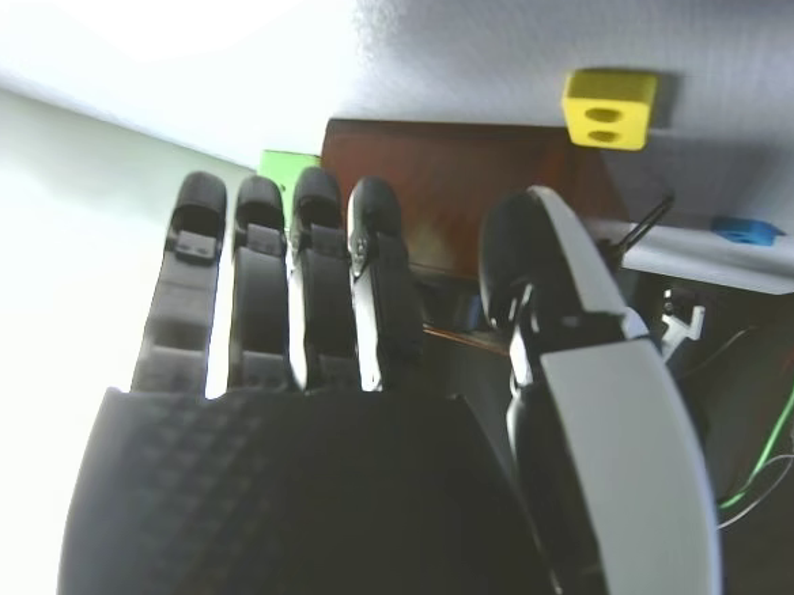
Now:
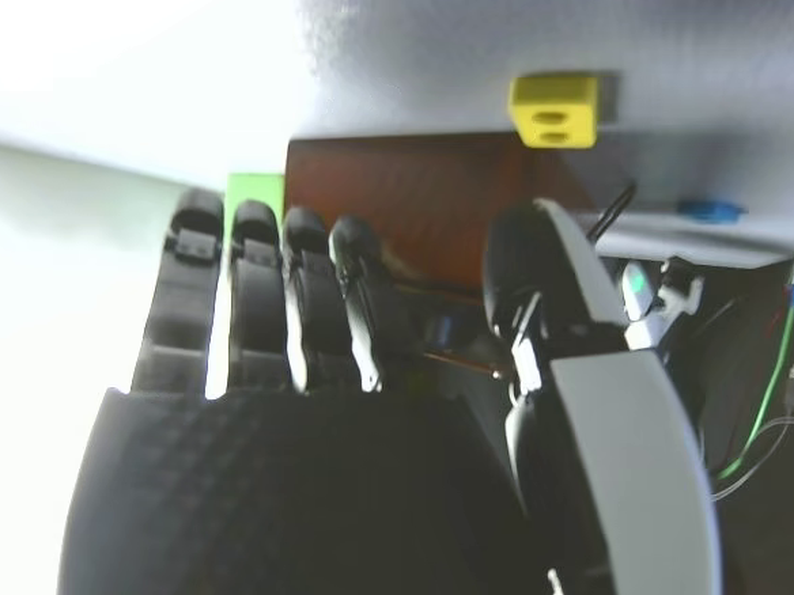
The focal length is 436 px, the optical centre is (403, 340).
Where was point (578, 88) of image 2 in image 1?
[637, 86]
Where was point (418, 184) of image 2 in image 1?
[456, 173]
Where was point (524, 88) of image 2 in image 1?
[581, 82]
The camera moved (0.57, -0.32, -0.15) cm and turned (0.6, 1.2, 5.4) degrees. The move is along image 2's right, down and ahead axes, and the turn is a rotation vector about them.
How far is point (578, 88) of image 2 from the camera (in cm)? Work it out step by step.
Same point in image 1: (637, 86)
Lens distortion: too large to triangulate
Depth by eye: about 11.2 cm
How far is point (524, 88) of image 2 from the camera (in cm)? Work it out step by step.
Same point in image 1: (581, 82)
Lens distortion: too large to triangulate
Depth by eye: about 11.7 cm
